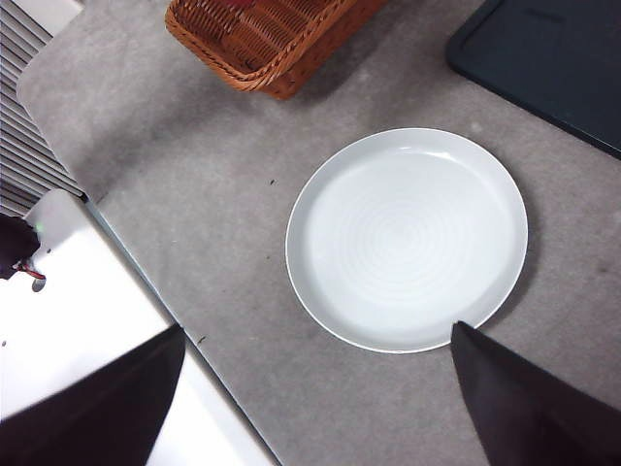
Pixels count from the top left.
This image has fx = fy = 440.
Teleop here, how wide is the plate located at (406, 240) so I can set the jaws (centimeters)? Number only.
18.3

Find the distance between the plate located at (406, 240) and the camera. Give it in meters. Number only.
0.349

